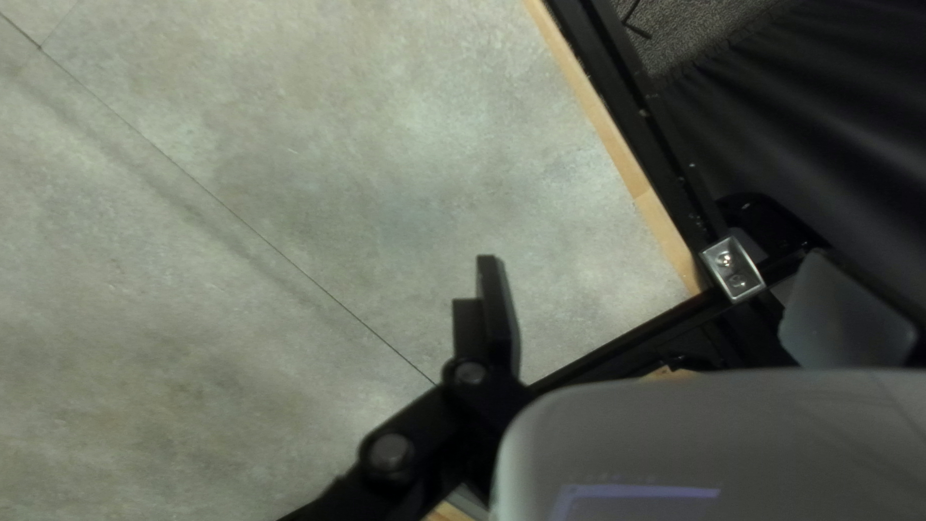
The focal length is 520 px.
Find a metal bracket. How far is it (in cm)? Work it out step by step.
Position in the image: (725, 255)
Edge pixels: (715, 243), (750, 296)
Apparent size = √((750 - 715)² + (296 - 243)²) = 64 px
True size ≈ 3.4 cm
Distance from the camera = focal length · true size / apparent size = 520 · 3.4 / 64 = 27.6 cm
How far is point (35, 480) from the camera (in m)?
0.368
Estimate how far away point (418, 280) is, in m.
0.285
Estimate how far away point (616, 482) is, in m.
0.068
